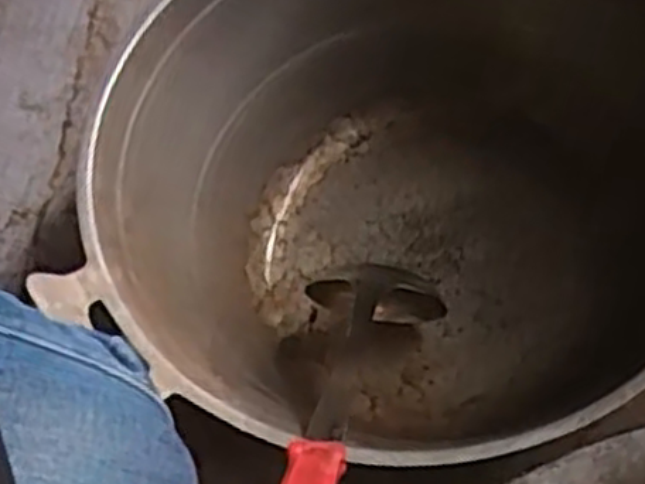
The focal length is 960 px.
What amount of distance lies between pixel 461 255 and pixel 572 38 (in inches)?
7.01

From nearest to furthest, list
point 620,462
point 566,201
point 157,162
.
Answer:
1. point 620,462
2. point 157,162
3. point 566,201

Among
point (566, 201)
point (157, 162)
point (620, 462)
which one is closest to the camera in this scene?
point (620, 462)

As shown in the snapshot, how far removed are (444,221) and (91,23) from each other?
1.271ft

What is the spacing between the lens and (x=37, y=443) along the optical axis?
356 millimetres

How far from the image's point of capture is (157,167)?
25.74 inches

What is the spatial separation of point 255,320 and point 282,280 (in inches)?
1.57

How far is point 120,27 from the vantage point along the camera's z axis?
0.891m

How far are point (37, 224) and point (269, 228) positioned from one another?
189 mm

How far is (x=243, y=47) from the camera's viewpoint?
0.678 meters

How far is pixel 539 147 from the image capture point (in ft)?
2.405

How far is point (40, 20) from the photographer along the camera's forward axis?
91.3 cm

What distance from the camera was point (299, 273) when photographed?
0.731 meters

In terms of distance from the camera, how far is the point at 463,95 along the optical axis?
740 mm

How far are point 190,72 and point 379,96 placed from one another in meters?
0.167

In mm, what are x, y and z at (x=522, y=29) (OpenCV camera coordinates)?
(147, -157, 694)

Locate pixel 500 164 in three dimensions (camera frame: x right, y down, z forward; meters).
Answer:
(0.141, -0.061, 0.750)

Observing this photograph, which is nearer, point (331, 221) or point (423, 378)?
point (423, 378)

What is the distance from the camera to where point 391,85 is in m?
0.753

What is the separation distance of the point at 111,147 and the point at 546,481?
339mm

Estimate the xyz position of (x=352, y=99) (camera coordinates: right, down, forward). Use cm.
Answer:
(2.5, -11.3, 76.5)

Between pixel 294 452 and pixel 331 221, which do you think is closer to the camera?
pixel 294 452

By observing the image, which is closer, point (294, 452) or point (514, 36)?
point (294, 452)
